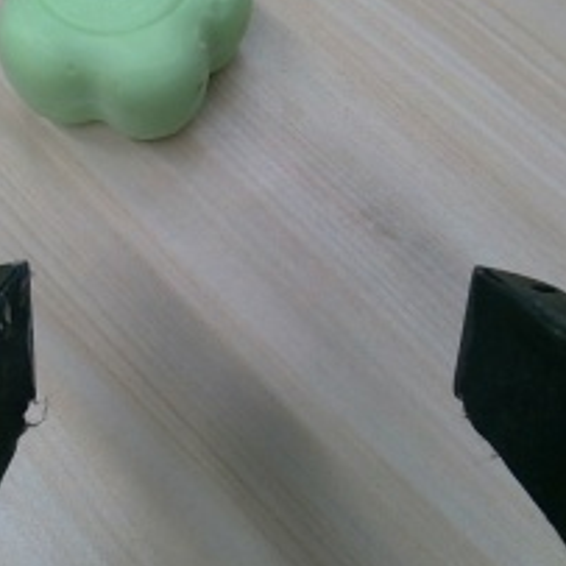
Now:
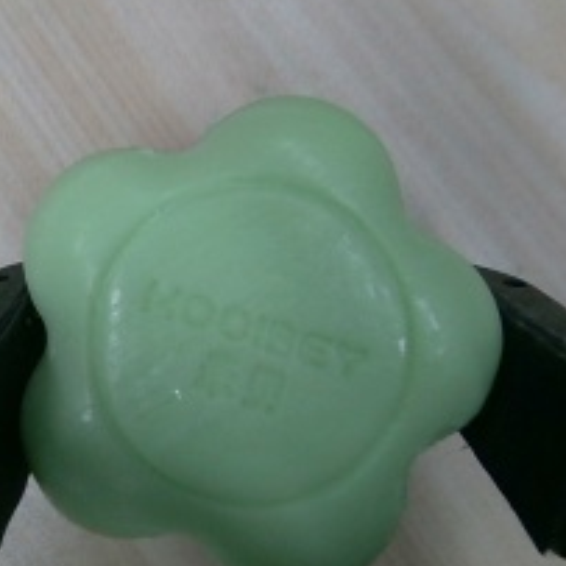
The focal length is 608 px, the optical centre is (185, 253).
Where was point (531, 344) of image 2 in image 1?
on the gripper
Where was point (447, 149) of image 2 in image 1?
out of view
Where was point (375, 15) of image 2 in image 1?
out of view
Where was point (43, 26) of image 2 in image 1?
out of view
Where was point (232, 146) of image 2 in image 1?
out of view
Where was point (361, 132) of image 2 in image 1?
out of view
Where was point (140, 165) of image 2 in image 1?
out of view
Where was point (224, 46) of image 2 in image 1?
out of view
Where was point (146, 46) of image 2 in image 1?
out of view
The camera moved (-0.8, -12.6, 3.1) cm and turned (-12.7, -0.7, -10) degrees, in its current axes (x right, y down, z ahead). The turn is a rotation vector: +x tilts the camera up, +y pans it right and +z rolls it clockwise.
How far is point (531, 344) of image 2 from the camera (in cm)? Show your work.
Same point in image 1: it moves with the camera, so can't triangulate
Estimated depth ≈ 7.6 cm
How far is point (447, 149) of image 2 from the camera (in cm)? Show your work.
Same point in image 1: out of view, so can't triangulate
Estimated depth ≈ 12.7 cm
